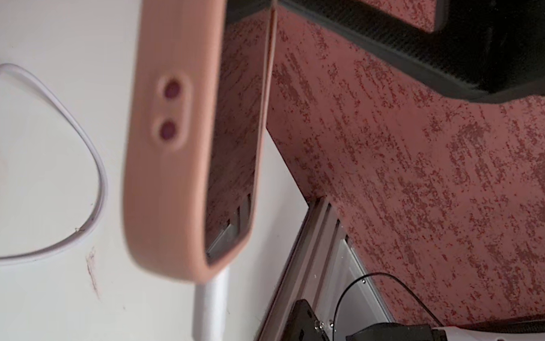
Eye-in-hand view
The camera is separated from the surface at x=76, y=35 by 321 millimetres.
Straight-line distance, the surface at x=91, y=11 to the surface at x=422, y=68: 322 millimetres.
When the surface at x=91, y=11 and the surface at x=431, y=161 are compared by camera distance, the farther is the surface at x=431, y=161.
